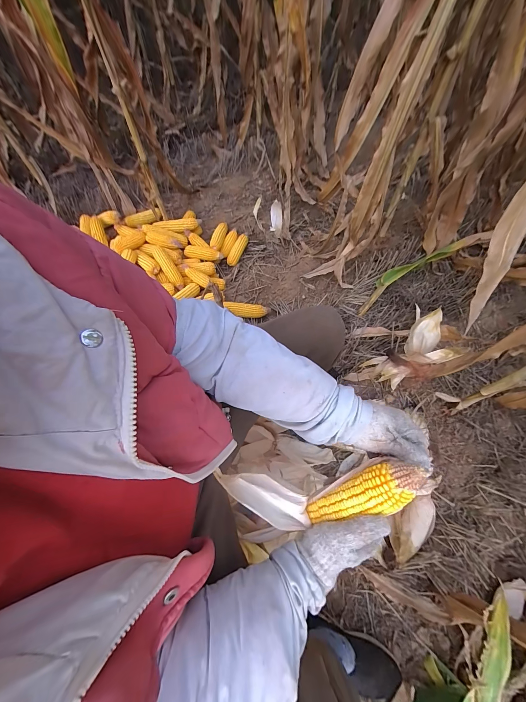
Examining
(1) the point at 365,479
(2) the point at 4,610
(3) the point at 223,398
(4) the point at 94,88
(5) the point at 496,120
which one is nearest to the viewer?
(2) the point at 4,610

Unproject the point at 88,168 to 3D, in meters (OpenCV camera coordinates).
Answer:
(-0.956, -0.997, 1.437)

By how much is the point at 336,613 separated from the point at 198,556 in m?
0.665

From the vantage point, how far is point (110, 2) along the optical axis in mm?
1380

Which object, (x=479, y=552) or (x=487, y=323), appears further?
(x=487, y=323)

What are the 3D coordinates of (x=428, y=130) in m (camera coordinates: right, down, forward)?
(0.551, -0.736, 0.876)

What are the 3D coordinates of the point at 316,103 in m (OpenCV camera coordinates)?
(0.298, -1.376, 1.457)

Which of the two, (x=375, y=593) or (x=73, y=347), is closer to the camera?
(x=73, y=347)

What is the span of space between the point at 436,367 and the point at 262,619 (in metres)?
0.774

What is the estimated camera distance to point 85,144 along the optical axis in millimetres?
1176

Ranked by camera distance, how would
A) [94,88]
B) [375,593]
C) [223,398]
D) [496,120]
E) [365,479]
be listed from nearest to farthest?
[365,479], [223,398], [375,593], [496,120], [94,88]

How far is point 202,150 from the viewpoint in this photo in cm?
173.1

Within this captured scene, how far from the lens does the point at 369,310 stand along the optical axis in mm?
1067

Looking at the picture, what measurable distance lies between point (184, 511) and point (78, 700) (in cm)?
15.5

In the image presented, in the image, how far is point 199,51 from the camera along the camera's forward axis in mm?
1616

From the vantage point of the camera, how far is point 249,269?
1217mm

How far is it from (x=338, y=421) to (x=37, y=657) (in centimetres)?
31.0

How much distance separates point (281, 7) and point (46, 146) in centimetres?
142.3

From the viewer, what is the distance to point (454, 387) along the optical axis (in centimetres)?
92.2

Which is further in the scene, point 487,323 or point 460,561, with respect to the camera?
point 487,323

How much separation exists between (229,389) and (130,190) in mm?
1475

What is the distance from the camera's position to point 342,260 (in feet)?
3.463

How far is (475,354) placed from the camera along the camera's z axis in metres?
0.703
